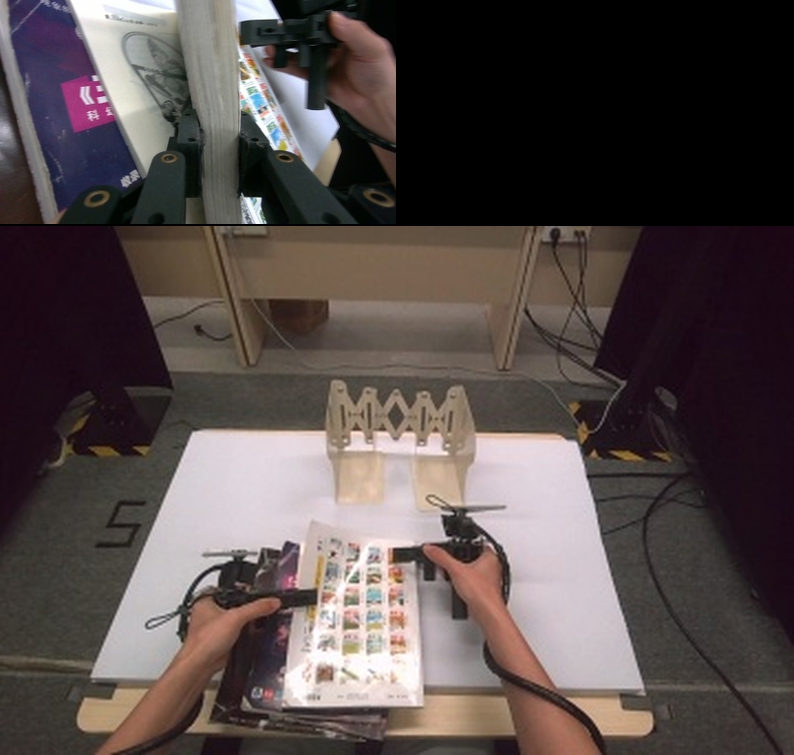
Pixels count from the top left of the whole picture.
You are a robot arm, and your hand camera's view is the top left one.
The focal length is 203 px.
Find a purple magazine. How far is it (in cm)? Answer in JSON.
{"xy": [70, 93], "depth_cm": 9.3}
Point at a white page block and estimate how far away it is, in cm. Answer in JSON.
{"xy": [208, 70], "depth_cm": 9.1}
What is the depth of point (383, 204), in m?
0.05
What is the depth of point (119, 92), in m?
0.11
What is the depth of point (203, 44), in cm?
9.0
